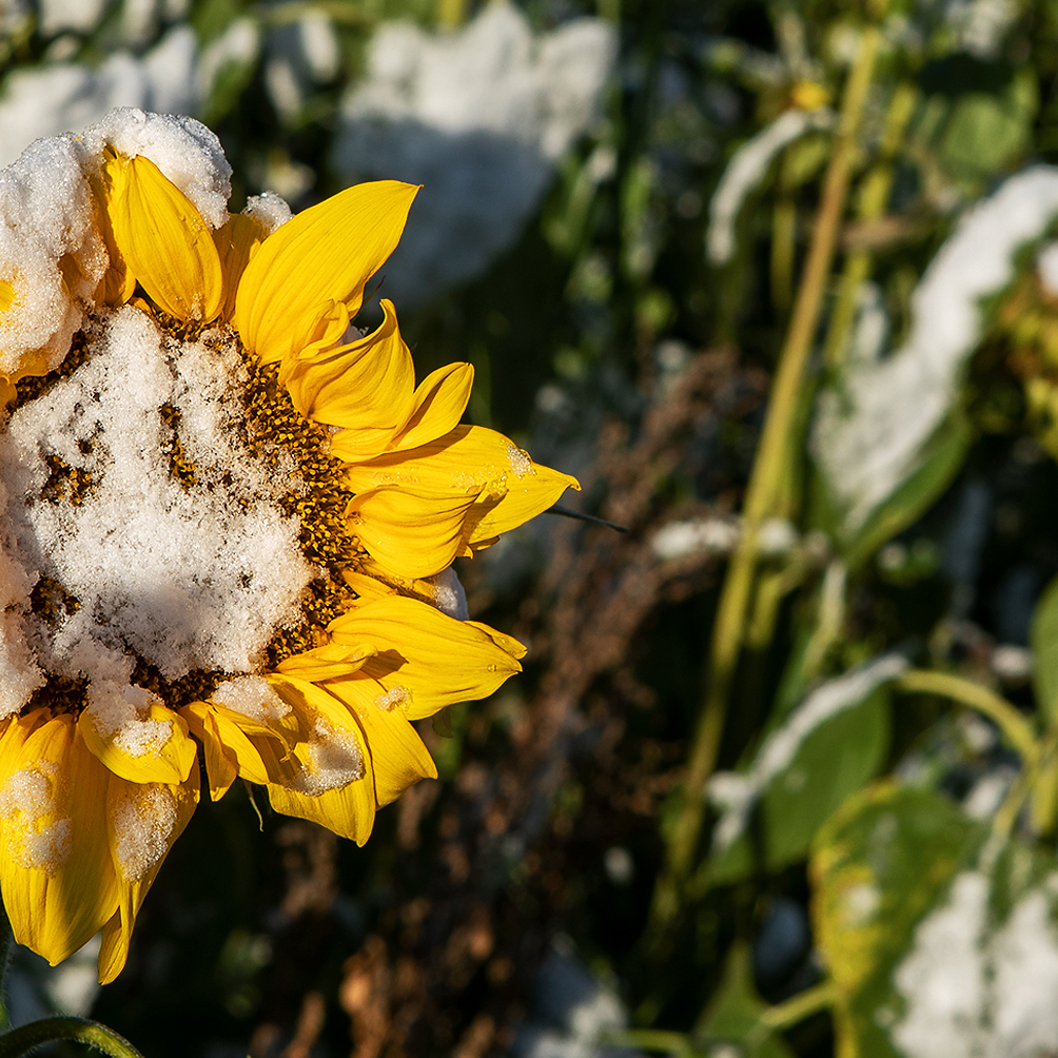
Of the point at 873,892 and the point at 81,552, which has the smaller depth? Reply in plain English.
Checking the point at 873,892 against the point at 81,552, the one with less depth is the point at 81,552.
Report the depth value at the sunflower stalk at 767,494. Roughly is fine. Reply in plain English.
The camera is separated from the sunflower stalk at 767,494 by 583 mm.
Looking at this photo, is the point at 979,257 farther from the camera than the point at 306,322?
Yes.
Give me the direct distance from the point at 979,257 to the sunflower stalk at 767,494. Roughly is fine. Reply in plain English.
The actual distance between the point at 979,257 and the sunflower stalk at 767,494 is close to 116 mm.
